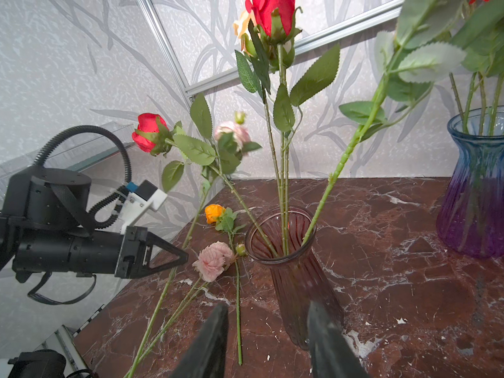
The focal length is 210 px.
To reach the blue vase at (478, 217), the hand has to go right.
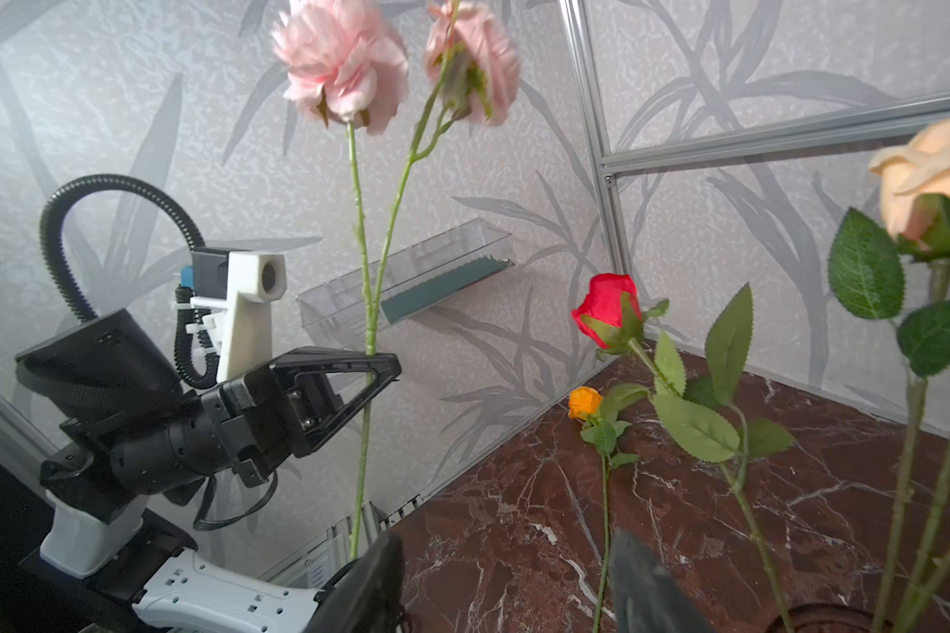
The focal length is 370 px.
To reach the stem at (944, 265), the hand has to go right.
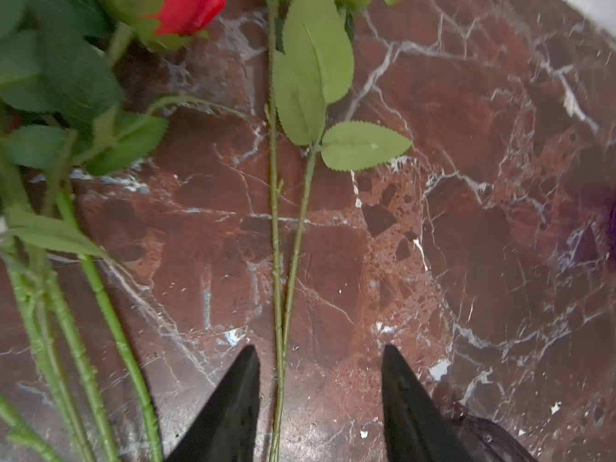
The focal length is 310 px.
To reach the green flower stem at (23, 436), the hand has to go left.
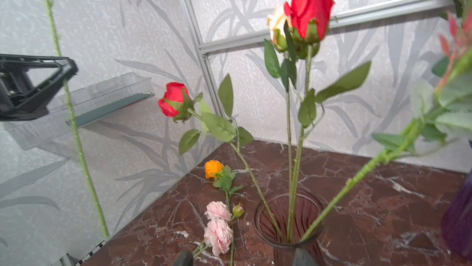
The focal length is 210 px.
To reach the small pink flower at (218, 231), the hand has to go left.
